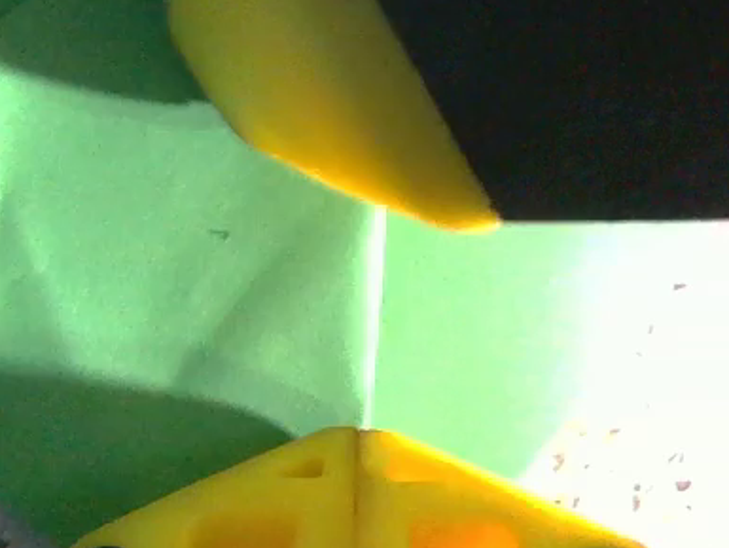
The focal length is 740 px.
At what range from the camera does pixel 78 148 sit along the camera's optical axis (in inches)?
2.91

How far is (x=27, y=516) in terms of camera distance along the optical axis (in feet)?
0.260

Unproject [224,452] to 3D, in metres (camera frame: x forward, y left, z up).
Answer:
(0.089, 0.017, -0.021)

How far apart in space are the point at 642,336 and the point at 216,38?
8.8 centimetres

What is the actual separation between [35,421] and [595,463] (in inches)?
3.34

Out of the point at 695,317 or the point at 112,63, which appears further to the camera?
the point at 695,317

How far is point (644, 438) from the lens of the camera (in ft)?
0.414

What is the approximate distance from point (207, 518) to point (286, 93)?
0.041 metres

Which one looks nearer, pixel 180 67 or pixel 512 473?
pixel 180 67

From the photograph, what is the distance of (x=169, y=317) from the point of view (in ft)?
0.270

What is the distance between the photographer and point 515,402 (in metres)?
0.110

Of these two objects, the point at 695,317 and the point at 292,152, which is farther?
the point at 695,317

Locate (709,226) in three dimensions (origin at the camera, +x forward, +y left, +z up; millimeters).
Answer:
(125, -58, 8)

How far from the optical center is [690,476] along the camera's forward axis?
0.134 meters

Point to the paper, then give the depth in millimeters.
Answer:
(213, 262), 84 millimeters

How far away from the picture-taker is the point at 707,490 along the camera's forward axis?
13.7 cm

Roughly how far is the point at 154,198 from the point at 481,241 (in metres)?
0.045

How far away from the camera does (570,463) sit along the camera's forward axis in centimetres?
11.9
